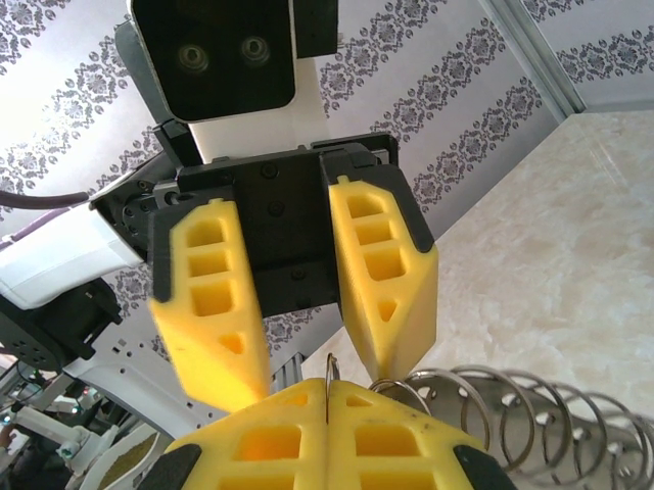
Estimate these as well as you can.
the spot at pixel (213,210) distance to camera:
12.7 cm
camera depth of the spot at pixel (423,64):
72.8 cm
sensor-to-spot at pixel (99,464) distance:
99.5 cm
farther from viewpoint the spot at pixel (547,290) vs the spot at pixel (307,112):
the spot at pixel (547,290)
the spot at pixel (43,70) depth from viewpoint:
64.1 cm
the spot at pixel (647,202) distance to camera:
47.2 cm
